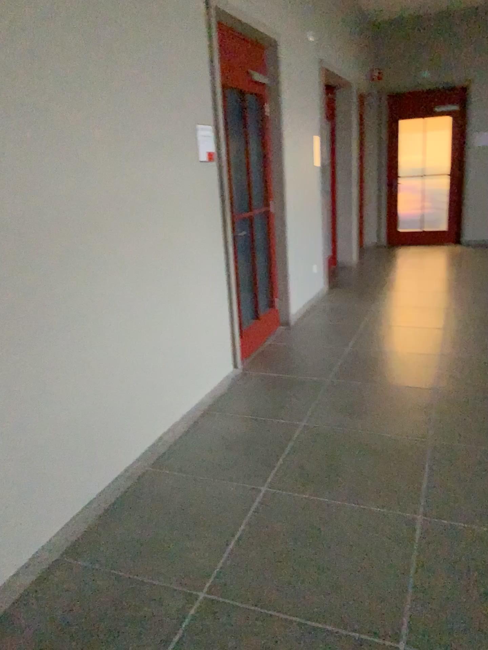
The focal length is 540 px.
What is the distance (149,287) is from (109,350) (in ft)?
1.50

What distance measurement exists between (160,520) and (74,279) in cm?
110

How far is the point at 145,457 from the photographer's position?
2.81m

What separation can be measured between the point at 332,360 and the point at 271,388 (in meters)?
0.67

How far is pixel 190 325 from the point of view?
10.7ft

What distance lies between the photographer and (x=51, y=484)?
7.11ft

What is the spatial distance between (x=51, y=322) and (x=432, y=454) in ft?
6.36

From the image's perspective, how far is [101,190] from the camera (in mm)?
2393

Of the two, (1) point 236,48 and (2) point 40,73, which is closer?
(2) point 40,73

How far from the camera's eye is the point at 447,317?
4.95 metres

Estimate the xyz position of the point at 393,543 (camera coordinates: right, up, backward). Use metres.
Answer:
(0.59, -0.88, -2.11)

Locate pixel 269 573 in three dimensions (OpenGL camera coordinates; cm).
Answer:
(10, -95, -199)

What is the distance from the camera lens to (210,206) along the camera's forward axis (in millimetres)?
3463

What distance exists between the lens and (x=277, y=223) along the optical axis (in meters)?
4.75

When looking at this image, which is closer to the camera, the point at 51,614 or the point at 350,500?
the point at 51,614

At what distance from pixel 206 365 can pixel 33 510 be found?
160 cm

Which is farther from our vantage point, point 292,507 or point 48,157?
point 292,507

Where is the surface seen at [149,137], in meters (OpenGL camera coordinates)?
(-0.47, 0.92, -2.75)

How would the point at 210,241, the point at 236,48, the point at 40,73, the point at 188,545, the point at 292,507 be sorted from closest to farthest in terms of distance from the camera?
the point at 40,73 < the point at 188,545 < the point at 292,507 < the point at 210,241 < the point at 236,48

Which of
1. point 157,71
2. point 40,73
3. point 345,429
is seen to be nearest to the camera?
point 40,73

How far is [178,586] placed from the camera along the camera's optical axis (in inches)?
76.9

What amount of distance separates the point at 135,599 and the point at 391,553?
966mm

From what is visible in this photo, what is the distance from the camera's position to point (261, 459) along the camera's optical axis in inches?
109
